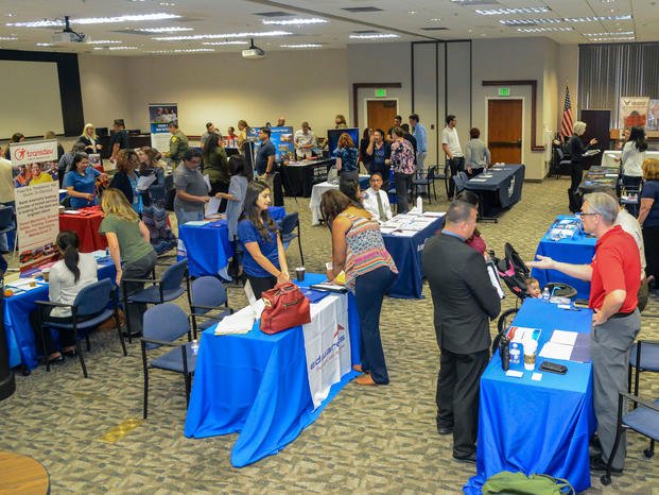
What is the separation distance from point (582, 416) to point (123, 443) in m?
2.90

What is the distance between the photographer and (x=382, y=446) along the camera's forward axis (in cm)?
445

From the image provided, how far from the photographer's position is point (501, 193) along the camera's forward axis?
11.4 m

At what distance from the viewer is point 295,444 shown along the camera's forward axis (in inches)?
177

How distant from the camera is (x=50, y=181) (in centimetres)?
721

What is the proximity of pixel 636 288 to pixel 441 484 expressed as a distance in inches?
60.1

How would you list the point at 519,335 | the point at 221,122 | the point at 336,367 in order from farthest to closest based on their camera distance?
the point at 221,122 → the point at 336,367 → the point at 519,335

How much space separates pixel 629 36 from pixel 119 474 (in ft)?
53.3

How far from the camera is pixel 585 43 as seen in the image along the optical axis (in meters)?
18.6

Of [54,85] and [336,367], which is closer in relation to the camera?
[336,367]

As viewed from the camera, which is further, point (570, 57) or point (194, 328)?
point (570, 57)

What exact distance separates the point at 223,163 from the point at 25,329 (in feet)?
14.9

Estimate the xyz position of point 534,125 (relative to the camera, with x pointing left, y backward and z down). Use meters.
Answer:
(-4.70, -16.05, -2.79)

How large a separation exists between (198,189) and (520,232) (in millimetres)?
4918

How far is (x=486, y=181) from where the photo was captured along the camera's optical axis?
37.4 ft

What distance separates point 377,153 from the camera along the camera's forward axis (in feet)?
41.2

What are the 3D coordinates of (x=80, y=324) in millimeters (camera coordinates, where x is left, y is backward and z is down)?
(2030, -5688, 626)

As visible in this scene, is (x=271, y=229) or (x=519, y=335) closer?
(x=519, y=335)

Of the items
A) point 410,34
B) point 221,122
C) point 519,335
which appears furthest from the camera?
point 221,122

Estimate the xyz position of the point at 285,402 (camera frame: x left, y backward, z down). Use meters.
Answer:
(0.28, -4.54, 1.00)

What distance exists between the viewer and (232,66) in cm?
2019

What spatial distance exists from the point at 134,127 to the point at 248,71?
4.65 metres

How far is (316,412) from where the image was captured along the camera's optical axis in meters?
4.87
